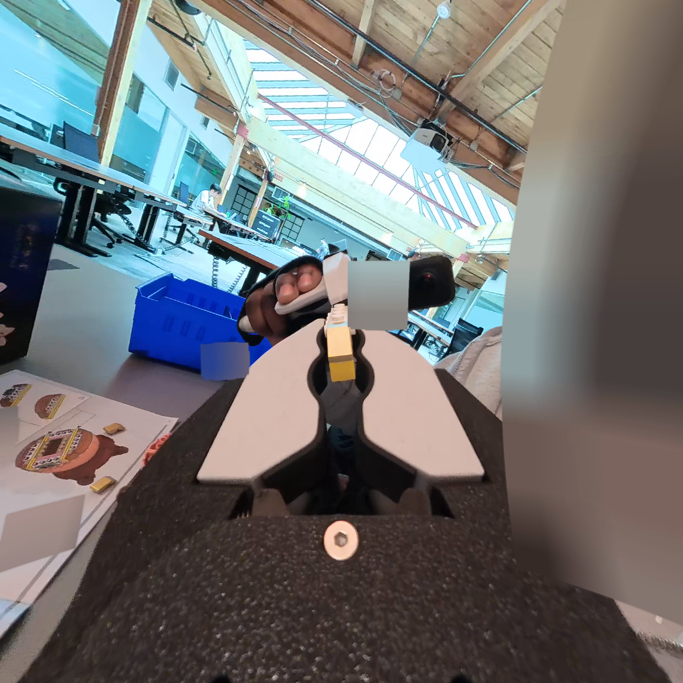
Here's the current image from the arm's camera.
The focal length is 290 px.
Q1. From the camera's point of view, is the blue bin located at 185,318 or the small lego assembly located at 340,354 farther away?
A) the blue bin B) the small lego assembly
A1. A

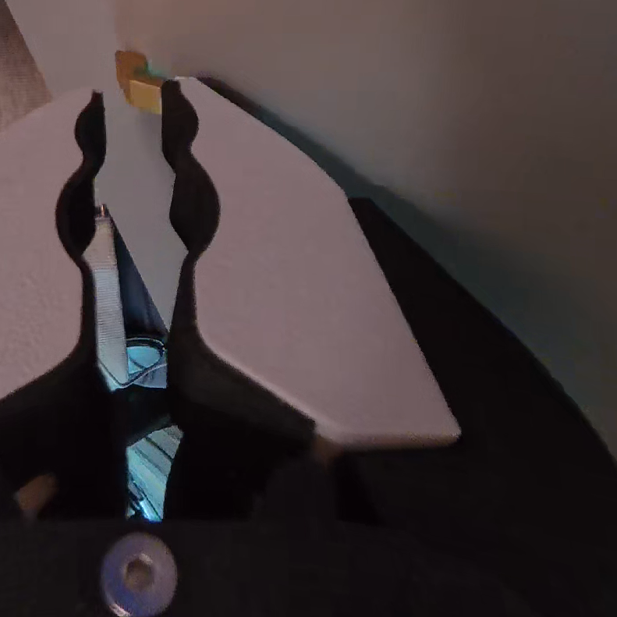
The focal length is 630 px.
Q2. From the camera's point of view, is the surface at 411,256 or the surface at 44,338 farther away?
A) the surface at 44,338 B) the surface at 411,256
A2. B

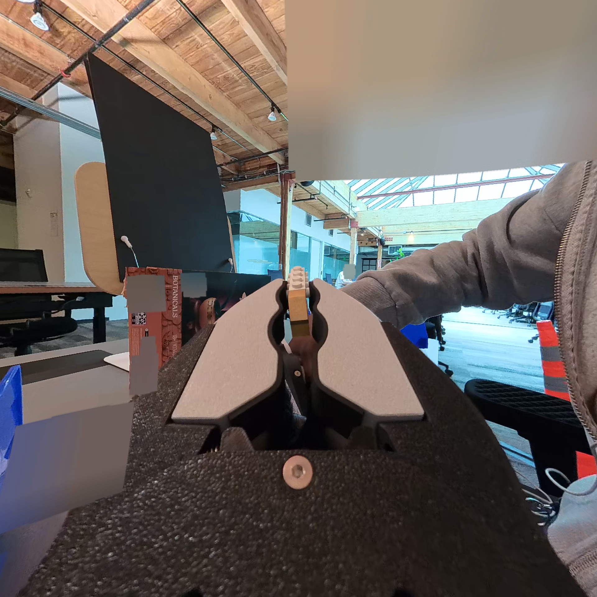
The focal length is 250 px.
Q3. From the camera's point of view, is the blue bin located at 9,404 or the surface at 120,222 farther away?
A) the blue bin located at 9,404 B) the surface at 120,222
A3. B

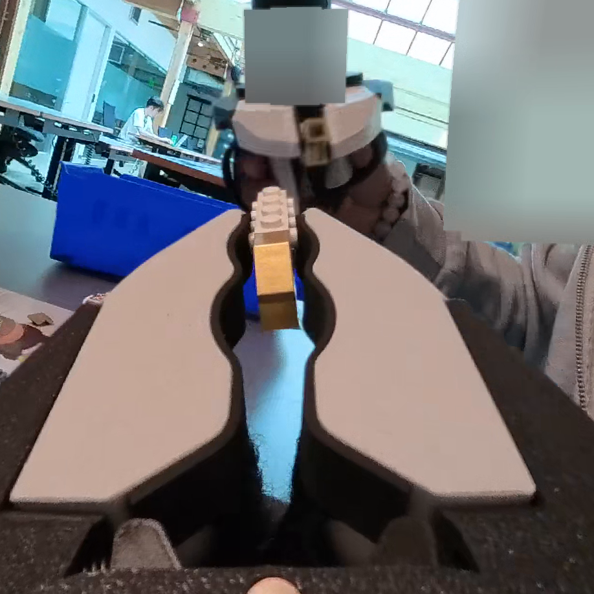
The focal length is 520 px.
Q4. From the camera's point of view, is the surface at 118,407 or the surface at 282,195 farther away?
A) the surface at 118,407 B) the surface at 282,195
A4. B

